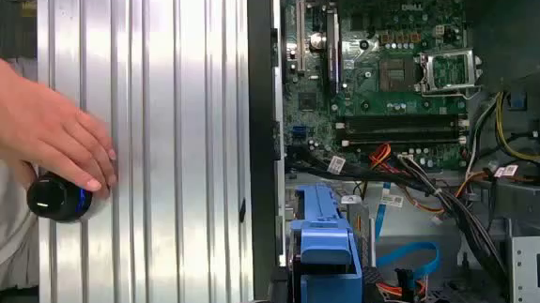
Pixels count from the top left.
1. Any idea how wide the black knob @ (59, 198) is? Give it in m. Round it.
That'd be about 0.05 metres.
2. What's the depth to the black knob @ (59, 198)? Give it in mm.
About 413 millimetres.
